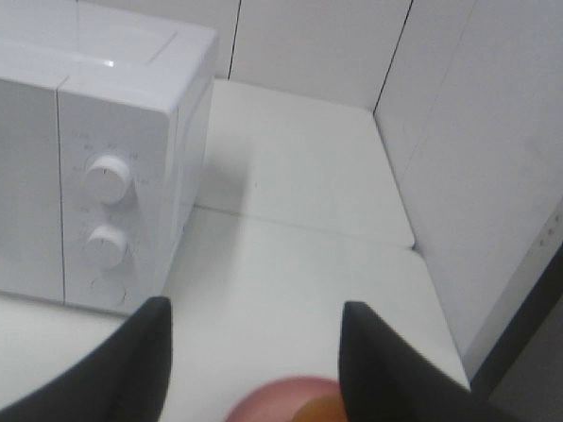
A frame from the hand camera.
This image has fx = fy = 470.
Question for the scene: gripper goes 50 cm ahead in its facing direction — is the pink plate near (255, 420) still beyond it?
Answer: no
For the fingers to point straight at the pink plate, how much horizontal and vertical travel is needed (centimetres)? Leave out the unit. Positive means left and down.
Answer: 0.0, 25.3
